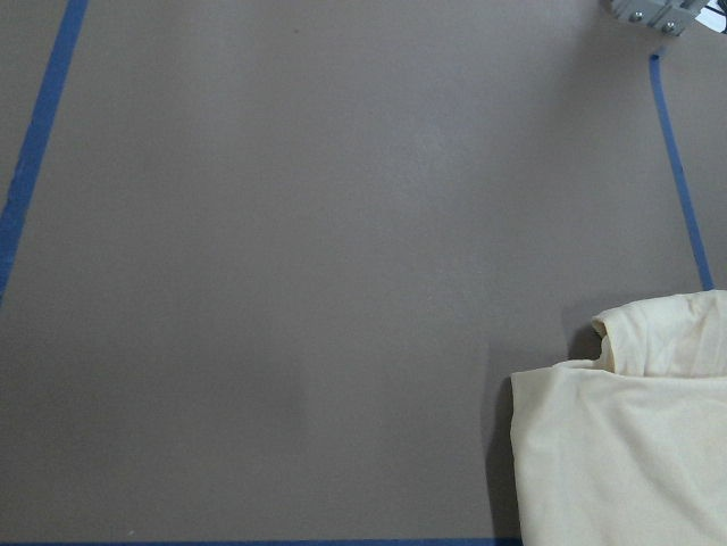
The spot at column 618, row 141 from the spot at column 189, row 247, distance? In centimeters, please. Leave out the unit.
29.7

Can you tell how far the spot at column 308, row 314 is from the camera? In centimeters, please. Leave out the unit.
25.8

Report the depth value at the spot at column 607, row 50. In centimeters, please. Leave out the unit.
40.2

